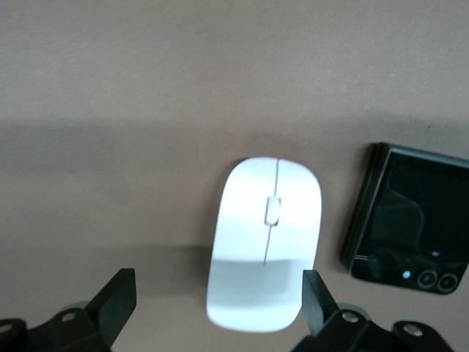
Up or down, and how much, to bring the fingers in line with the mouse @ (266, 242) in the wrist camera picture? A rough figure will do. 0.03 meters up
If the gripper were to line up with the mouse @ (266, 242), would it shift left or right? right
